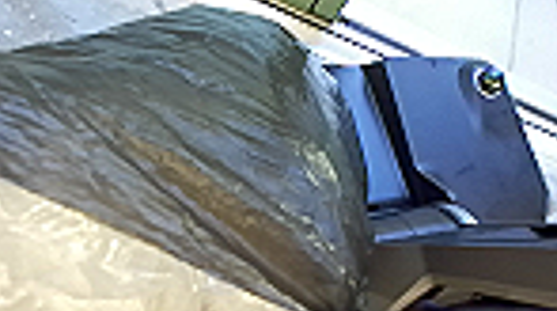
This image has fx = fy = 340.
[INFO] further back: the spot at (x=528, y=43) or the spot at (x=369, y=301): spot at (x=528, y=43)
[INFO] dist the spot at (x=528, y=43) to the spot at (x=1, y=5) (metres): 1.491
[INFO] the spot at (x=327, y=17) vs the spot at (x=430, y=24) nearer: spot at (x=327, y=17)
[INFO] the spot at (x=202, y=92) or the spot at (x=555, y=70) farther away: spot at (x=555, y=70)
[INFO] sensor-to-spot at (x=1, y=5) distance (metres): 0.711
